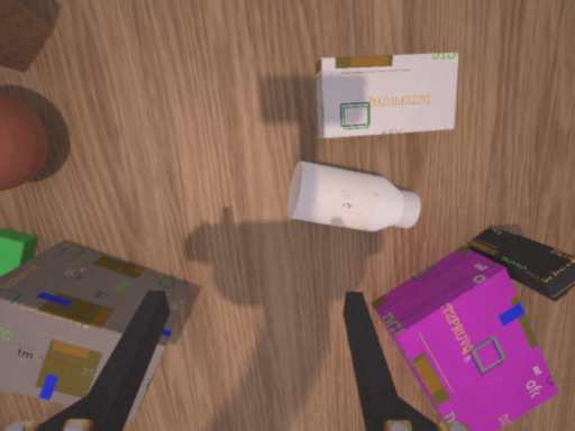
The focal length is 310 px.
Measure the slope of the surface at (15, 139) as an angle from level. 63°
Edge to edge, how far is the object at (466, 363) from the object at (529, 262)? 5 millimetres
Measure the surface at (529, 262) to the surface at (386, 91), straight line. 170 millimetres
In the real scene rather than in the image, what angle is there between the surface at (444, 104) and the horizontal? 0°
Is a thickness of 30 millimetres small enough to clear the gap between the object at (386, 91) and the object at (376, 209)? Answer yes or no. No
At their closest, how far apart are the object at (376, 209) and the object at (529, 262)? 81 millimetres
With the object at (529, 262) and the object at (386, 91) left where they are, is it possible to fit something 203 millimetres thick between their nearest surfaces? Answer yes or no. No
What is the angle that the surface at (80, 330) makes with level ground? 0°
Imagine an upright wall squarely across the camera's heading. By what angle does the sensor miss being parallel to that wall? 74°
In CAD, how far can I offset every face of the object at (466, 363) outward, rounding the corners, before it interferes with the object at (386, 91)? 113 millimetres
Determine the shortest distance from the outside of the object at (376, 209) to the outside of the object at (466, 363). 61 millimetres
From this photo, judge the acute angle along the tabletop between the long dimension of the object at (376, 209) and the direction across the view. 11°
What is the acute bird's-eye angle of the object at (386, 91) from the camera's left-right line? 4°
